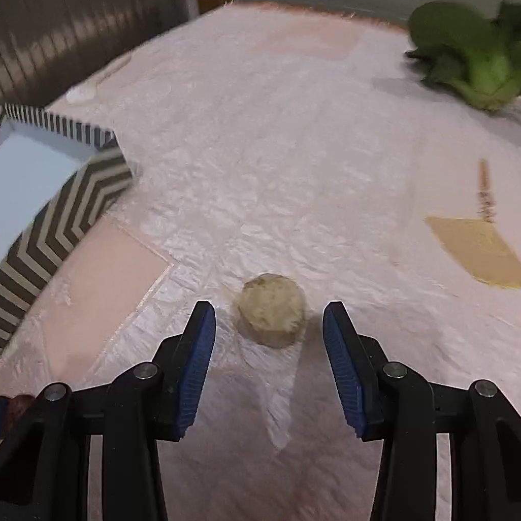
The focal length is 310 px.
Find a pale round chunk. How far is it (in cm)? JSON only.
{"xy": [273, 316], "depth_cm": 11.5}
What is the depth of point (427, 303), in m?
0.128
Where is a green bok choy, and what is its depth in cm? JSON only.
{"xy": [485, 67], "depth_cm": 19.0}
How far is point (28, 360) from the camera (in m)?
0.118
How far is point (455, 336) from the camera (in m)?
0.117
